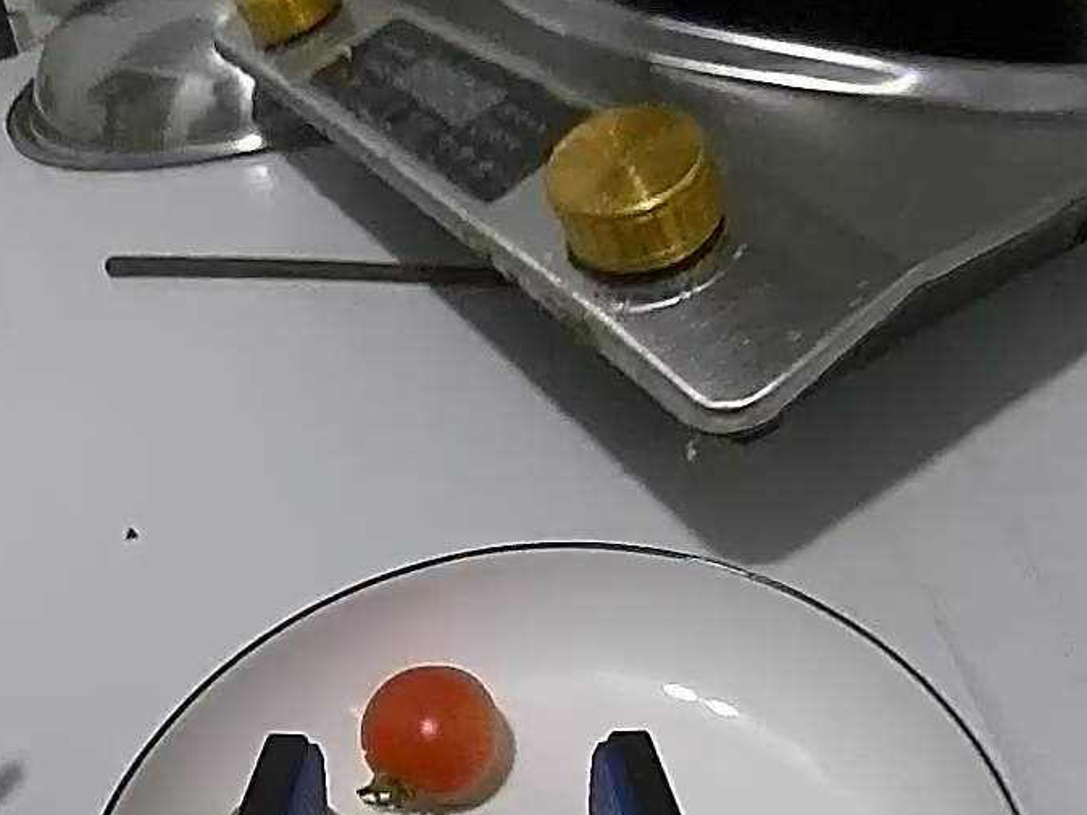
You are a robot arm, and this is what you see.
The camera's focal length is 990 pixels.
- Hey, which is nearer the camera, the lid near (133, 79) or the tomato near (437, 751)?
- The tomato is the nearer one.
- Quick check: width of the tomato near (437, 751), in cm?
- About 2.9 centimeters.
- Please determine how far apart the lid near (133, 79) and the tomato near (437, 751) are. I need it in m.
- About 0.450 meters, straight-line.
